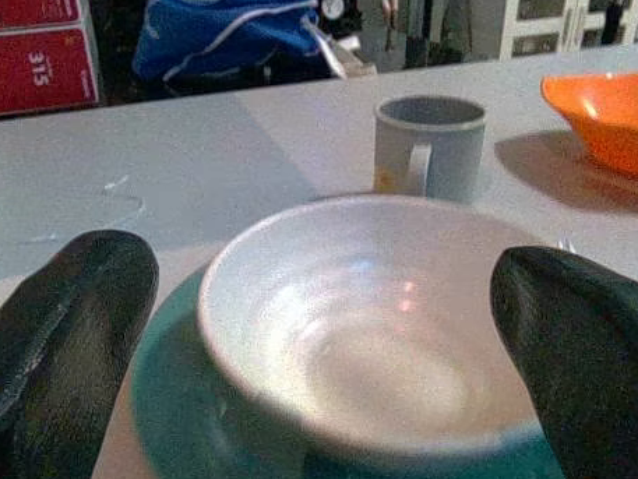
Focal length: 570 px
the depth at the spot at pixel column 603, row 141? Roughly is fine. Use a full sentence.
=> Relative to the camera, the spot at pixel column 603, row 141 sits at a depth of 47 centimetres.
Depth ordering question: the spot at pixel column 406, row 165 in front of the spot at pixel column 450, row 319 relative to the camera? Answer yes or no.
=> No.
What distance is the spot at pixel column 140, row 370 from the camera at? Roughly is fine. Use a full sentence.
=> The spot at pixel column 140, row 370 is at a depth of 26 centimetres.
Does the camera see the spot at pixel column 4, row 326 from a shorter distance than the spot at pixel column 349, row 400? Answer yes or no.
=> Yes.
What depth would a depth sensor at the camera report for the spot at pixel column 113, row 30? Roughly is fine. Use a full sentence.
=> The distance from the camera to the spot at pixel column 113, row 30 is 100 centimetres.
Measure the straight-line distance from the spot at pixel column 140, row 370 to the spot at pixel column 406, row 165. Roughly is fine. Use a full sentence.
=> The 3D distance between the spot at pixel column 140, row 370 and the spot at pixel column 406, row 165 comes to 23 centimetres.
